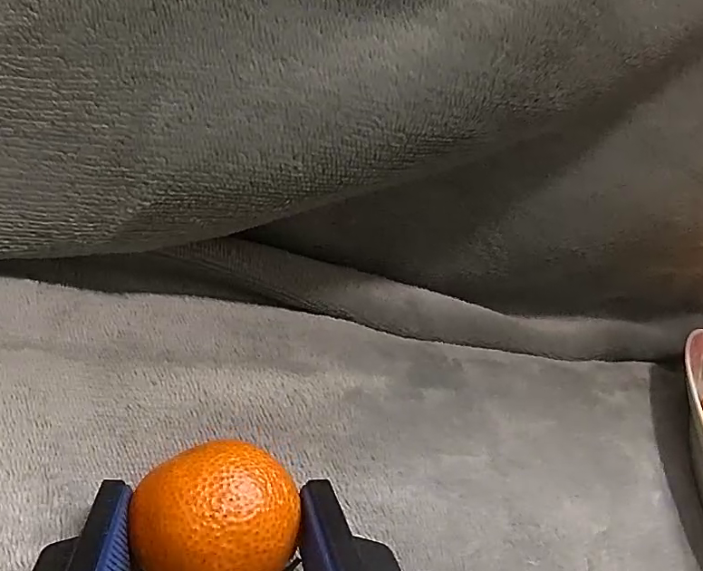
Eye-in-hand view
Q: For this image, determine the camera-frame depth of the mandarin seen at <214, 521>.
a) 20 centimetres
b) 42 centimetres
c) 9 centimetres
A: c
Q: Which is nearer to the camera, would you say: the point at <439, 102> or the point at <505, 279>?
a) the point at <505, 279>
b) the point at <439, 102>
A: b
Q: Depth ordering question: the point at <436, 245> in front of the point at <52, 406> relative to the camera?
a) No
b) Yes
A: a
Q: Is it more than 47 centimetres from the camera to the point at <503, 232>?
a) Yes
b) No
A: b
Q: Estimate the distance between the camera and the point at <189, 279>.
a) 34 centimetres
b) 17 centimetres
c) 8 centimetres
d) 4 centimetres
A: b
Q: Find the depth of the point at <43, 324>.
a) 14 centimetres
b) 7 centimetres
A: a
